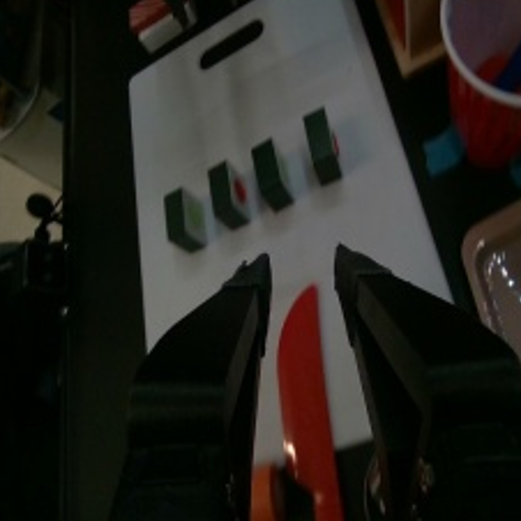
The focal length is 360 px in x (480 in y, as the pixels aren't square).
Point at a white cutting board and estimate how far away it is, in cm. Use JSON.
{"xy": [312, 51], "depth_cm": 37.6}
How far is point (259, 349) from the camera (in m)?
0.126
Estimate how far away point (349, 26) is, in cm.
36.9
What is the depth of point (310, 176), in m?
0.340
